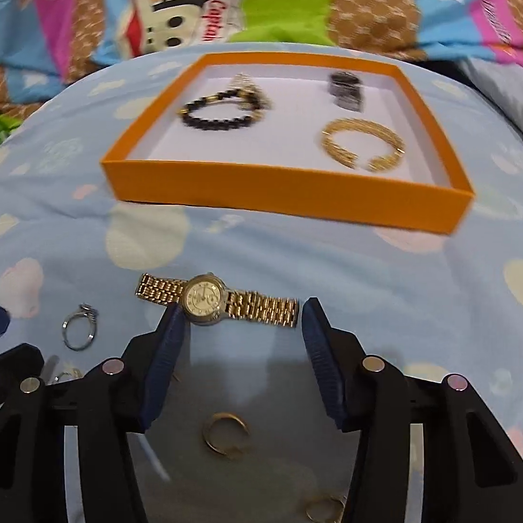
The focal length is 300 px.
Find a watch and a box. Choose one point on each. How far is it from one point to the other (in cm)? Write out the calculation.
Watch: at (205, 298), depth ≈ 12.6 cm
Box: at (268, 168), depth ≈ 13.5 cm
Gap across the image ≈ 6.5 cm
Depth gap = 13.5 - 12.6 = 0.9 cm
Straight-line distance = √(gap across the image² + depth gap²) = √(6.5² + 0.9²) = 6.6 cm
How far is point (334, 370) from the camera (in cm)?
7.7
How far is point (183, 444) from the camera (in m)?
0.092
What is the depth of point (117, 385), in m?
0.069
